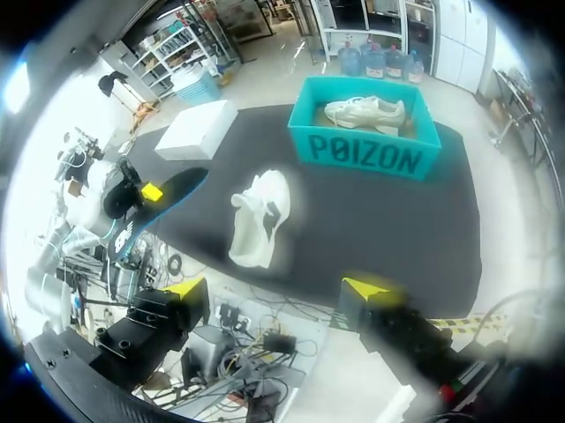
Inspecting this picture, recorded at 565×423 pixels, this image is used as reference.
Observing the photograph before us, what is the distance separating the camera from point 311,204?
51.8cm

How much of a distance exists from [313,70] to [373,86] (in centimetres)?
225.8

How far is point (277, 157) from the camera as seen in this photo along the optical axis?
0.62 metres

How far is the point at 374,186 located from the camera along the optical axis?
47.5 cm

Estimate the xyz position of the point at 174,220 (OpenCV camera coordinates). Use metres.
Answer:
(-0.414, 0.027, 0.677)

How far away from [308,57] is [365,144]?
10.023 ft

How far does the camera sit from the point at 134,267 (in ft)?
5.12

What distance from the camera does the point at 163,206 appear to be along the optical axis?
278mm

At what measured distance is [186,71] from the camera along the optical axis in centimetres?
180.0

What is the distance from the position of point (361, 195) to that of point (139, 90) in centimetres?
561.7

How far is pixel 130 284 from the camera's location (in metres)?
1.45

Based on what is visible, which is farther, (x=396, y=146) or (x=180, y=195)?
(x=396, y=146)

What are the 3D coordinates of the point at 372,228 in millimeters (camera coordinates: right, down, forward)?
(249, 38, 440)

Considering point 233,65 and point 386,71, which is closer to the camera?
point 386,71

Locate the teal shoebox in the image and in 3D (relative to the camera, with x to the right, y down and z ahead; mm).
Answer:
(366, 154), at (239, -158, 435)

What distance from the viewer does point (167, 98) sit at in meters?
3.60

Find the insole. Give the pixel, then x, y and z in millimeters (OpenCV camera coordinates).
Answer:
(163, 198), at (-203, -28, 292)

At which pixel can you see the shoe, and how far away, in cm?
[260,216], 44.6 cm

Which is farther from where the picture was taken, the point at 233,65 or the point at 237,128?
the point at 233,65

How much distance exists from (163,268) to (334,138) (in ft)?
6.15

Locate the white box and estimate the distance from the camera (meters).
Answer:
[195,131], 0.688 meters
